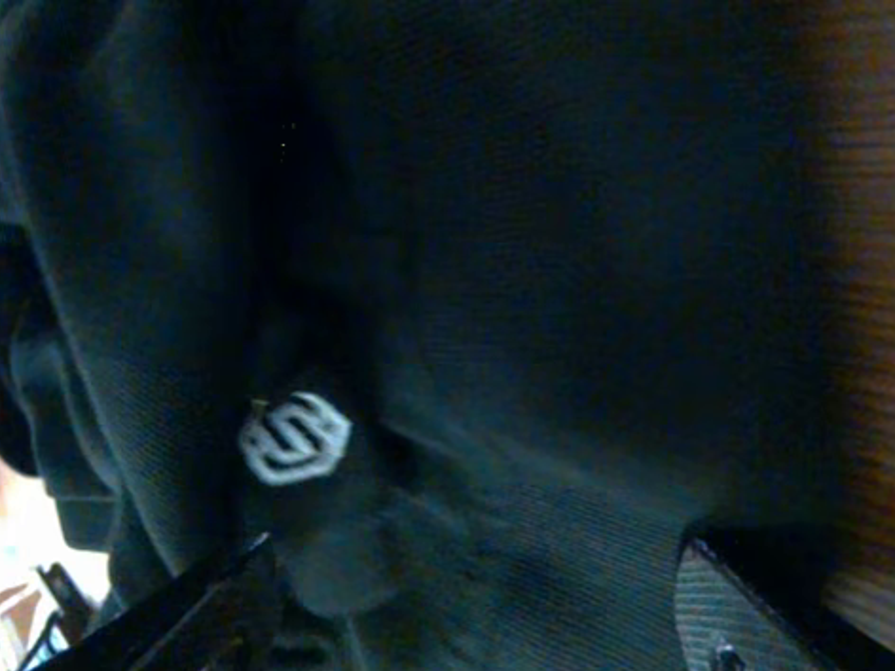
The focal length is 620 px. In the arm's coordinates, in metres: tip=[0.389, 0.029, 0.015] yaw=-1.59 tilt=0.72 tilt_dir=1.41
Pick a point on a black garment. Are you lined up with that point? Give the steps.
Black garment: at (437, 211)
Going straight down, the gripper lands at: (539, 519)
Offset right in the image: about -0.020 m
Offset up in the image: about 0.052 m
Image right, in the arm's axes = (cos(yaw), sin(yaw)) = (cos(-1.59), sin(-1.59)) = (-0.019, -1.000)
Image up, in the arm's axes = (-sin(yaw), cos(yaw)) = (1.000, -0.019)
Move = offset right * image right + offset up * image up = -0.020 * (-0.019, -1.000) + 0.052 * (1.000, -0.019) = (0.052, 0.019) m
New position = tip + move = (0.389, 0.029) + (0.052, 0.019) = (0.441, 0.048) m
Distance to move = sqrt(0.052^2 + 0.019^2) = 0.055 m
Lined up (within 0.02 m)? 0.055 >= 0.02, so no
